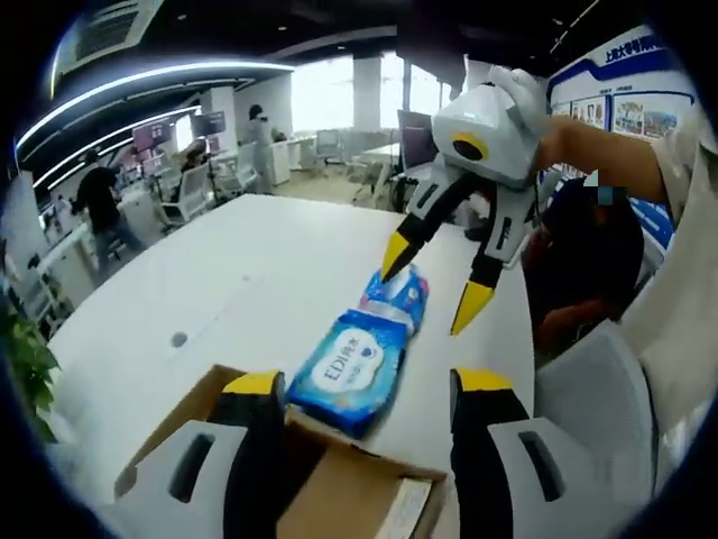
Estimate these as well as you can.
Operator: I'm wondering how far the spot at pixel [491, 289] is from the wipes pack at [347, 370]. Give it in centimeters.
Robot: 20.2 cm.
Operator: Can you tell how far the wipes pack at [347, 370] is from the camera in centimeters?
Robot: 28.1 cm.
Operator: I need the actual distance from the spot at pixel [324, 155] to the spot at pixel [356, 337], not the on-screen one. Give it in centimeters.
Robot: 465.6 cm.
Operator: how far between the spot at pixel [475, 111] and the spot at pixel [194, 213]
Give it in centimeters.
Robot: 270.5 cm.
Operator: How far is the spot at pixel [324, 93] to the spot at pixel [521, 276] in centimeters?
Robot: 531.8 cm.
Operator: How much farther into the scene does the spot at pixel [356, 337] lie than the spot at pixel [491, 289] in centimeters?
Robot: 16.1 cm.
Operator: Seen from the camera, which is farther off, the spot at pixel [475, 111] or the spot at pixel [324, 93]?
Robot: The spot at pixel [324, 93].
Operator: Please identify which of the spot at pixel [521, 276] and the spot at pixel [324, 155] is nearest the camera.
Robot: The spot at pixel [521, 276].
